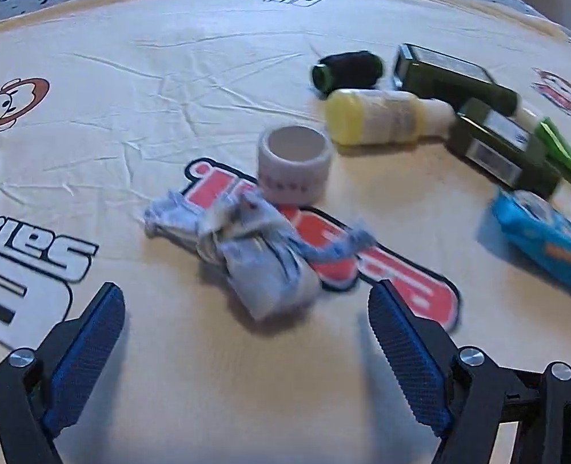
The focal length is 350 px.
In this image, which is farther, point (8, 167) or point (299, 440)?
point (8, 167)

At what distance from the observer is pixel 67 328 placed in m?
0.082

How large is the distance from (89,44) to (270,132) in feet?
0.879

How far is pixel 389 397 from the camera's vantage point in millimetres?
113

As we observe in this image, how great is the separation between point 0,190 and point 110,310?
130 millimetres

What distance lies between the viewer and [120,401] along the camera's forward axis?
0.103m

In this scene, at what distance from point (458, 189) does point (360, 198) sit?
6.2cm

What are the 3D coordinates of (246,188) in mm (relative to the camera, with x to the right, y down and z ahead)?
(-19, -21, 168)

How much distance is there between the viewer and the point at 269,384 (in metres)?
0.114

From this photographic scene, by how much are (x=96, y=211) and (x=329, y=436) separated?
0.141 m

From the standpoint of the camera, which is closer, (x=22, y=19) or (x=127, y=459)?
(x=127, y=459)

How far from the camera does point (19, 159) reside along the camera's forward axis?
17.3 cm

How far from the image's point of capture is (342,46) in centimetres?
28.2

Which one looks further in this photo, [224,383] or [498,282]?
[498,282]

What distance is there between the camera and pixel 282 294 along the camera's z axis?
0.365 ft

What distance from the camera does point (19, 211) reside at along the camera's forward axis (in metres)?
0.147

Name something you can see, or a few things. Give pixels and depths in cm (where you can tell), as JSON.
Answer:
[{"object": "cream printed bedsheet", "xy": [133, 98], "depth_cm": 21.8}, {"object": "dark green round jar", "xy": [348, 69], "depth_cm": 21.2}, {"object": "short white tape roll", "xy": [295, 165], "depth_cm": 14.4}, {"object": "flat blue wipes packet", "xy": [554, 247]}, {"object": "yellow plastic bottle", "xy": [379, 115], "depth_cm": 17.4}]

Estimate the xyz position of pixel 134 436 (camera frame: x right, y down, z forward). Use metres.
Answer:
(-0.048, 0.071, 0.097)
